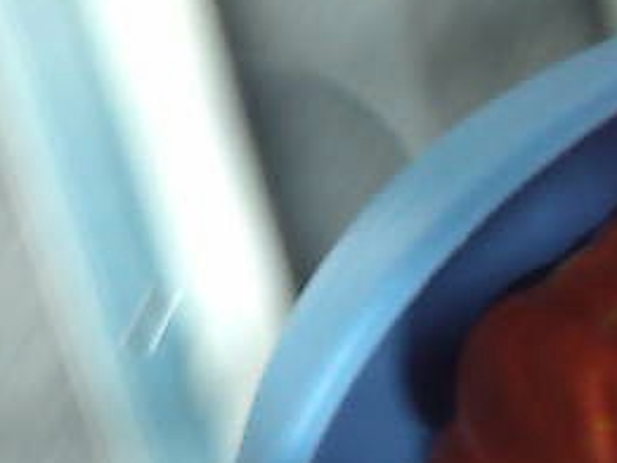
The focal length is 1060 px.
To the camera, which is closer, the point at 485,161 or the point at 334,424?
the point at 485,161

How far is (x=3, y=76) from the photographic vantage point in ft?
0.758

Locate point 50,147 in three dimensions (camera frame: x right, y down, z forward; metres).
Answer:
(-0.058, -0.019, 0.237)

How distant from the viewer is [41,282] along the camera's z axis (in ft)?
0.788

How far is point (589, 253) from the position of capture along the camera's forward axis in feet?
0.406

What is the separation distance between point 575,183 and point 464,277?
1.6 centimetres

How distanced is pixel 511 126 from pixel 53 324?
0.549ft

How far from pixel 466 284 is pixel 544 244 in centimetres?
1.0

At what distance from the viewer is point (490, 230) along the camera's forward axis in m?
0.124

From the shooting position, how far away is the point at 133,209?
24.5cm

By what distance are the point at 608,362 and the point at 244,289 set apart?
153mm

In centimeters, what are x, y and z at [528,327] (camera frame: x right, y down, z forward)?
(2.4, 1.1, 12.0)

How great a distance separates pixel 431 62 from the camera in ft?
0.870

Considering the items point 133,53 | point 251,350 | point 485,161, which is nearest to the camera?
point 485,161

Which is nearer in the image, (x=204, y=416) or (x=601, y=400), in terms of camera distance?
(x=601, y=400)

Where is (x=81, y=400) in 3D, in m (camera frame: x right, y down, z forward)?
(-0.054, 0.040, 0.247)

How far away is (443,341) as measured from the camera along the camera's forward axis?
5.19 inches

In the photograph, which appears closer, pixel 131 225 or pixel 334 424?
pixel 334 424

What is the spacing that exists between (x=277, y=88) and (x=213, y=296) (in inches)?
2.04

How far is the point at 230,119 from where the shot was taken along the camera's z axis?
0.820 ft

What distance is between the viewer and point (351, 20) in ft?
0.842

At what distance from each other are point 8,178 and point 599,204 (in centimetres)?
14.7

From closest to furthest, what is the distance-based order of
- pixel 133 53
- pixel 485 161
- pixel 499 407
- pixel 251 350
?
1. pixel 485 161
2. pixel 499 407
3. pixel 133 53
4. pixel 251 350
